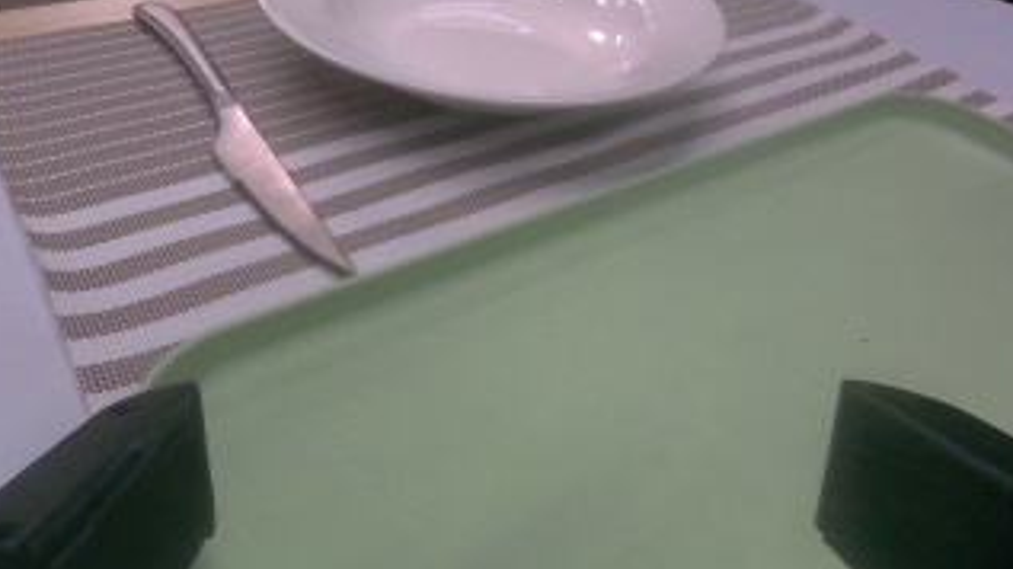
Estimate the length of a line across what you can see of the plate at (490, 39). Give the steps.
Real span ≈ 17.1 cm
Edge pixels: (308, 47), (720, 47)
Apparent span = 720 − 308 = 412 px
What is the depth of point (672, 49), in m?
0.302
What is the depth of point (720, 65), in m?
0.351
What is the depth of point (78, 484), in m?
0.067
